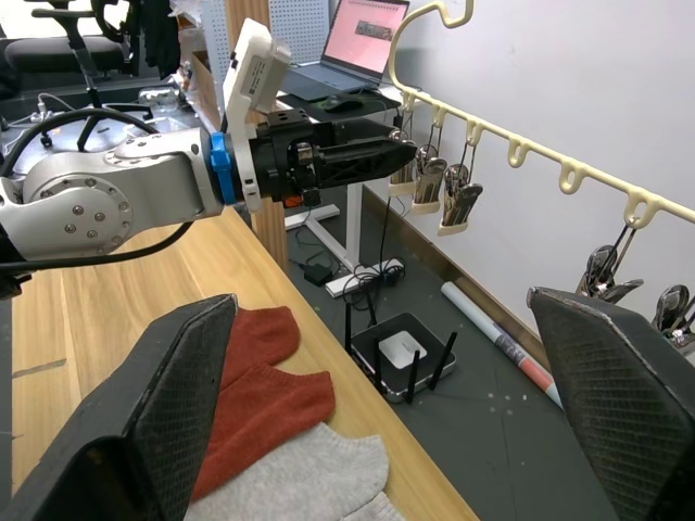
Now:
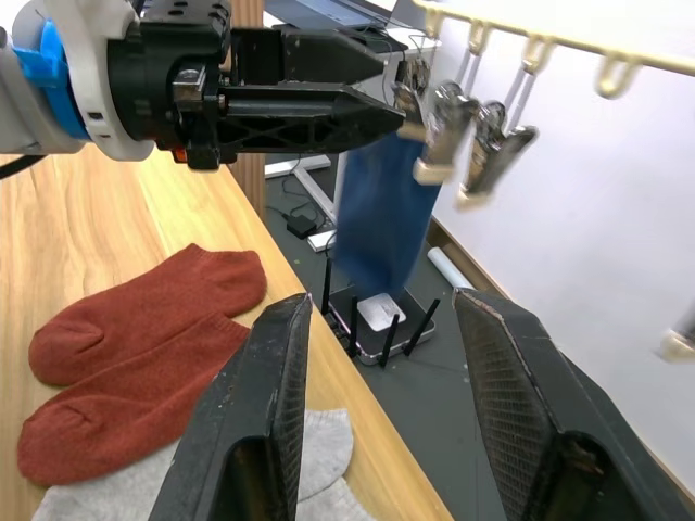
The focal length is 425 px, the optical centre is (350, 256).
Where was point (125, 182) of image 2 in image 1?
[169, 257]
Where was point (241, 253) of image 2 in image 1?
[275, 309]
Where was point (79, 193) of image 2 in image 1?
[131, 270]
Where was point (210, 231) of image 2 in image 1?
[246, 292]
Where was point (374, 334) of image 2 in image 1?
[397, 372]
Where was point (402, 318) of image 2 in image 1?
[423, 354]
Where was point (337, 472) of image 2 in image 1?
[377, 487]
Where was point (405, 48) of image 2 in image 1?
[398, 104]
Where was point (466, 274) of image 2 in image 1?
[480, 304]
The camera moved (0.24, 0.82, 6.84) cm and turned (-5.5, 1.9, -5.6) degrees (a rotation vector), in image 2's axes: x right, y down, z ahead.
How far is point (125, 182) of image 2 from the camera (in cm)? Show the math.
Same point in image 1: (169, 257)
Lens distortion: small
Corrected for the turn = (169, 257) rotated by (5.5, -1.9, 5.6) degrees = (154, 197)
Parallax in x = 154 − 125 = 29 px
Pixels from centre = 154 − 350 = -196 px
Depth = (focal length × move right − pixels from centre × move ahead) ÷ parallax = (425 × 0.24 − (-196) × 6.84) ÷ 29 = (102 − (-1340.64)) ÷ 29 = 1442.64 ÷ 29 = 49.7 cm
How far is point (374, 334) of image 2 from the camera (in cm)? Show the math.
Same point in image 1: (397, 372)
Lens distortion: small
Corrected for the turn = (397, 372) rotated by (5.5, -1.9, 5.6) degrees = (373, 332)
Parallax in y = 332 − 334 = -2 px, too small to triangulate
Depth ≈ 110.4 cm
